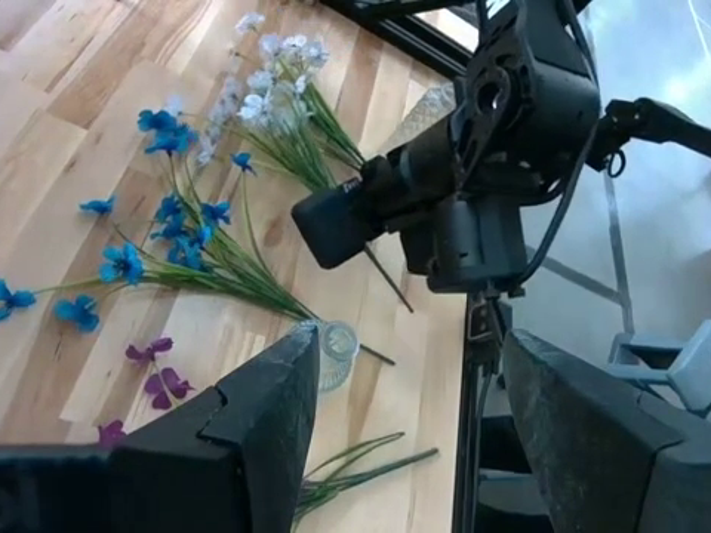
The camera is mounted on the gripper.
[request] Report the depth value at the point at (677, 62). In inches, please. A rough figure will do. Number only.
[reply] 142
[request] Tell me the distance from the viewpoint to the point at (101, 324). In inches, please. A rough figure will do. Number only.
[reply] 16
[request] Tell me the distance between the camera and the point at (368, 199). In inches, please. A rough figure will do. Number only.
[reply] 16
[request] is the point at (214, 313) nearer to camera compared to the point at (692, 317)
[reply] Yes.
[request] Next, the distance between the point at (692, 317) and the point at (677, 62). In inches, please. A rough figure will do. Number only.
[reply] 92
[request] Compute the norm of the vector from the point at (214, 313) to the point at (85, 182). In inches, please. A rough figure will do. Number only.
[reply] 6
